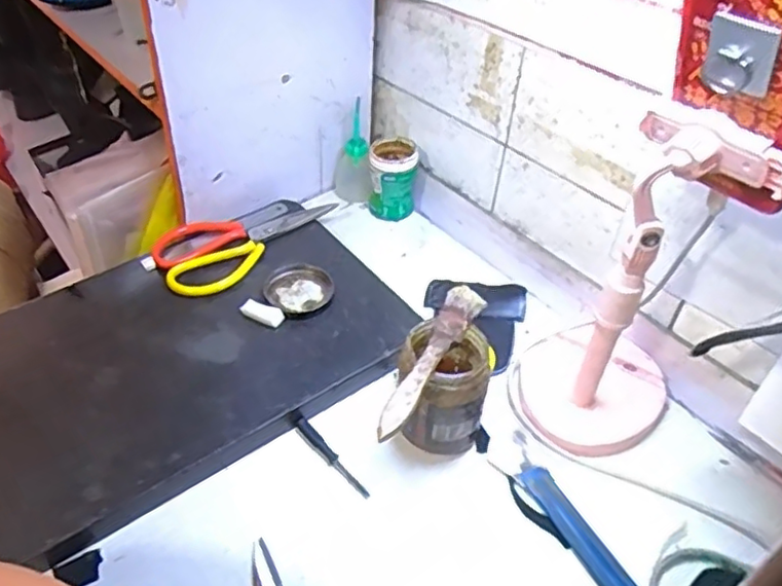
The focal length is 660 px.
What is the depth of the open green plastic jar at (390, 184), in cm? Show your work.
Opposite edges: (393, 137), (393, 221)
True span across the view ≈ 9.7 cm
Apparent span = 221 − 137 = 84 px
Depth = focal length × true span / apparent span = 660 × 9.7 / 84 = 76.2 cm
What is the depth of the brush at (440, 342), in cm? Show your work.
Opposite edges: (475, 291), (377, 434)
True span across the view ≈ 12.4 cm
Apparent span = √((475 − 377)² + (434 − 291)²) = 173 px
Depth = focal length × true span / apparent span = 660 × 12.4 / 173 = 47.3 cm
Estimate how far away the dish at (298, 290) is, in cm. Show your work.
Opposite edges: (263, 289), (334, 289)
True span across the view ≈ 7.0 cm
Apparent span = 334 − 263 = 71 px
Depth = focal length × true span / apparent span = 660 × 7.0 / 71 = 65.1 cm
